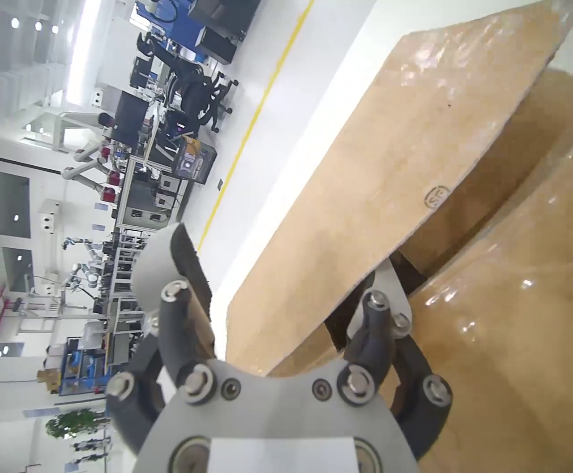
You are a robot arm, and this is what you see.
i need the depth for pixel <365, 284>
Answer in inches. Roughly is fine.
approximately 4 inches
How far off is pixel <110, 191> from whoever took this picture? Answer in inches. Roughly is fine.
approximately 125 inches
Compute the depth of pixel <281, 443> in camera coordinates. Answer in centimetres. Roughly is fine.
approximately 5 centimetres
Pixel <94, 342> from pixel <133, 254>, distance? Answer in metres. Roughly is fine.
approximately 2.00 metres
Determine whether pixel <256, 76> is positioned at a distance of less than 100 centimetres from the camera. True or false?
false
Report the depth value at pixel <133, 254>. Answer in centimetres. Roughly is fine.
approximately 492 centimetres
